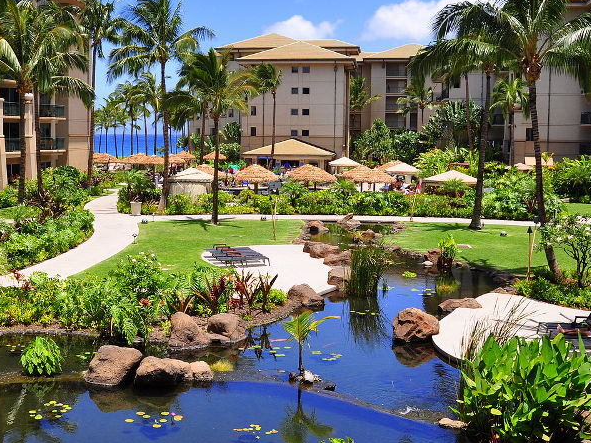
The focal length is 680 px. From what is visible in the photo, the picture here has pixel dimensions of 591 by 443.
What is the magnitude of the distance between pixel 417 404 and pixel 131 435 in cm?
501

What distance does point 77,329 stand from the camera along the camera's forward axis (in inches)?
627

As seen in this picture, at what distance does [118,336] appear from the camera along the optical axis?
15.3 metres

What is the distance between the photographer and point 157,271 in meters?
16.4

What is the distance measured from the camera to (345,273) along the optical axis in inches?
848

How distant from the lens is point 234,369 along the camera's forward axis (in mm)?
14124

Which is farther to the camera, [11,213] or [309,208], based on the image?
[309,208]

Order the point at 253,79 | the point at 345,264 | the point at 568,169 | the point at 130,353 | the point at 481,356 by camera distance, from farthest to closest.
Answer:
the point at 568,169 → the point at 253,79 → the point at 345,264 → the point at 130,353 → the point at 481,356

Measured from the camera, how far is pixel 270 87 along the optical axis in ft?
203

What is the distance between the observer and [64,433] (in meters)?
10.8

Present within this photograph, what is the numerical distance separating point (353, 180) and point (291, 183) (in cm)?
392

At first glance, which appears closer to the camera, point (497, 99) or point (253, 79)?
point (253, 79)

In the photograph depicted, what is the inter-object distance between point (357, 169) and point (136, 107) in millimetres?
19255

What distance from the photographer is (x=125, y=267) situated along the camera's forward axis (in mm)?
16404

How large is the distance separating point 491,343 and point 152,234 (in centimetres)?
2048

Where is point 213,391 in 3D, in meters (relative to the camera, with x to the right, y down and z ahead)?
(-1.56, 3.22, 12.91)

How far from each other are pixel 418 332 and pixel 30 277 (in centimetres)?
971

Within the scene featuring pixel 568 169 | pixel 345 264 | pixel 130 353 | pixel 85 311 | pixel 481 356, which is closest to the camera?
pixel 481 356

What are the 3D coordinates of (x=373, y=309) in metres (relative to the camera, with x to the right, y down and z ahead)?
(2.09, 2.40, 19.08)

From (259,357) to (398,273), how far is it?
10.2m

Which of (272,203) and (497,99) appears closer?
(272,203)

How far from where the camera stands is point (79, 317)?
16.0 meters

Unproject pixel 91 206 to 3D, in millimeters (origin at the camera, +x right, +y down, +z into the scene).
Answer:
(-12296, -894, 39994)
